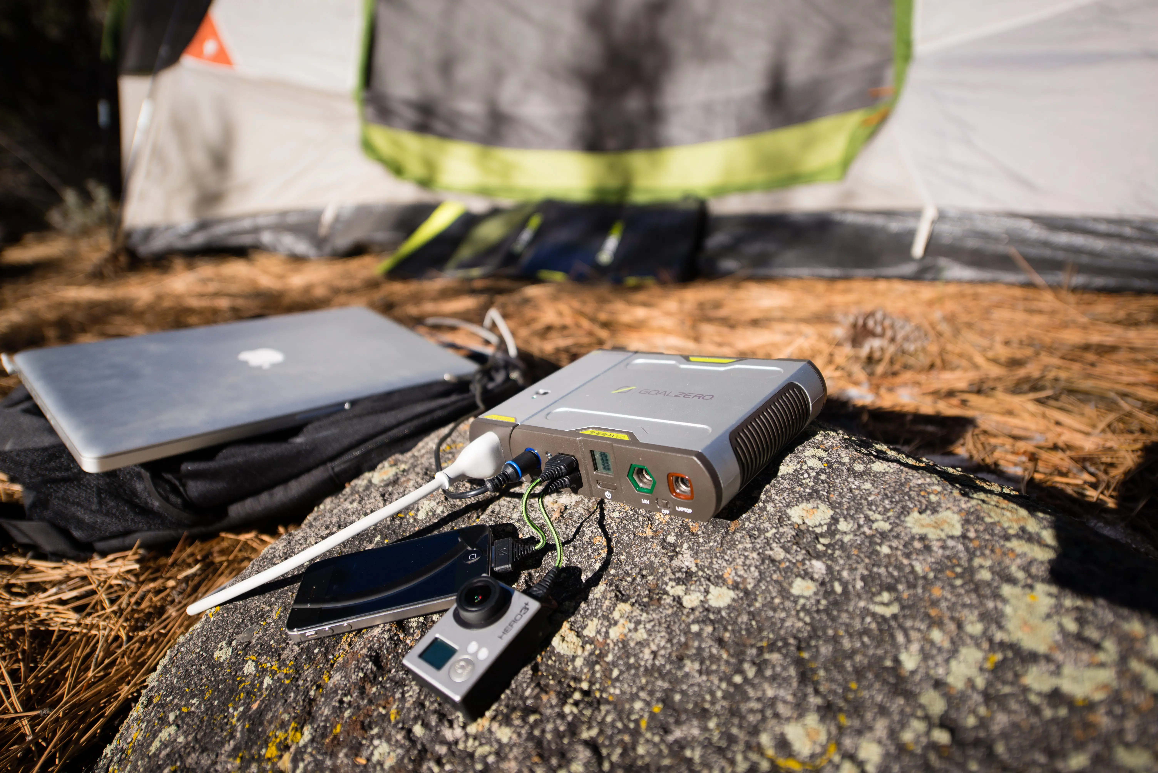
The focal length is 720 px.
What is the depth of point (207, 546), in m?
0.455
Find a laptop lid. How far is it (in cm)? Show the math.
Pixel: (221, 380)
Edge pixels: (41, 407), (471, 362)
Span in pixels = √((471 − 41)² + (407 − 362)²) = 432 px
Real span ≈ 28.0 cm
Depth = focal length × real span ÷ span in pixels = 720 × 28.0 ÷ 432 = 46.7 cm
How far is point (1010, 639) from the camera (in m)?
0.271
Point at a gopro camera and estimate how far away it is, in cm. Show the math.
Pixel: (479, 645)
Edge pixels: (434, 691), (527, 595)
Span in pixels = √((527 − 434)² + (691 − 595)²) = 134 px
Real span ≈ 5.4 cm
Depth = focal length × real span ÷ span in pixels = 720 × 5.4 ÷ 134 = 29.0 cm
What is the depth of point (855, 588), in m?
0.303
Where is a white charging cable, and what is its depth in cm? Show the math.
Pixel: (461, 466)
Edge pixels: (185, 612), (500, 448)
Span in pixels = √((500 − 185)² + (612 − 448)²) = 355 px
Real span ≈ 18.3 cm
Depth = focal length × real span ÷ span in pixels = 720 × 18.3 ÷ 355 = 37.1 cm
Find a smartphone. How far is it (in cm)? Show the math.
Pixel: (388, 582)
Edge pixels: (286, 621), (490, 547)
Span in pixels = √((490 − 286)² + (621 − 547)²) = 217 px
Real span ≈ 10.0 cm
Depth = focal length × real span ÷ span in pixels = 720 × 10.0 ÷ 217 = 33.2 cm
